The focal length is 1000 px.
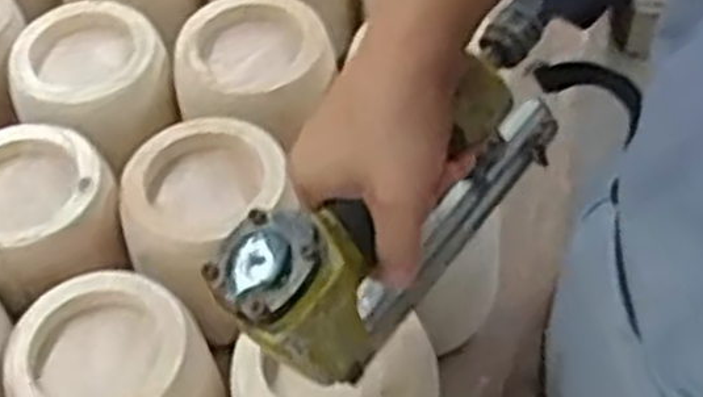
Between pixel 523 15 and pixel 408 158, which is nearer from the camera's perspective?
pixel 408 158

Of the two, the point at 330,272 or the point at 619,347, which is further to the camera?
the point at 330,272

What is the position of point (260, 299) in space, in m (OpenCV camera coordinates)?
(-0.043, 0.048, 0.473)

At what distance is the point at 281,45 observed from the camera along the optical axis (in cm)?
81.6

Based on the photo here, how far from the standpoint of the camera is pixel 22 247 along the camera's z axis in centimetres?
68.8

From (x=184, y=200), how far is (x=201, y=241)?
0.046 m

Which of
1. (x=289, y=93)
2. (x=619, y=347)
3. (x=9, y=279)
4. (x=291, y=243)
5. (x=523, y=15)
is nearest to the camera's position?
(x=619, y=347)

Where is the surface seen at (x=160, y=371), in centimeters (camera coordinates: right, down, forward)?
(-12.0, 10.9, 62.6)

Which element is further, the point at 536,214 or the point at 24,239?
the point at 536,214

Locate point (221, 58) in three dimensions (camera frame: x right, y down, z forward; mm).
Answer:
(-106, -114, 812)

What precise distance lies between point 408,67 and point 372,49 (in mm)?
22

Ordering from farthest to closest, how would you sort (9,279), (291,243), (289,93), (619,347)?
(289,93), (9,279), (291,243), (619,347)

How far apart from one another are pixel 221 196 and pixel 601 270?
0.329 metres

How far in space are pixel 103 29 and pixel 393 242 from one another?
1.403ft

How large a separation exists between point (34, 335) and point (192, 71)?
0.247 m

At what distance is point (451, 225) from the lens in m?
0.605

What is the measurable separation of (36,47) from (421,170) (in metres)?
0.442

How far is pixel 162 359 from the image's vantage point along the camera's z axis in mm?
635

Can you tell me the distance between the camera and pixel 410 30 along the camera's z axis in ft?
1.582

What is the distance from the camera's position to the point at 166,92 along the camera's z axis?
2.591 ft

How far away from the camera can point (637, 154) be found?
391 mm

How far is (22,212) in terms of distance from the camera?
2.363 feet

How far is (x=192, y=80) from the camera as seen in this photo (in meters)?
0.783
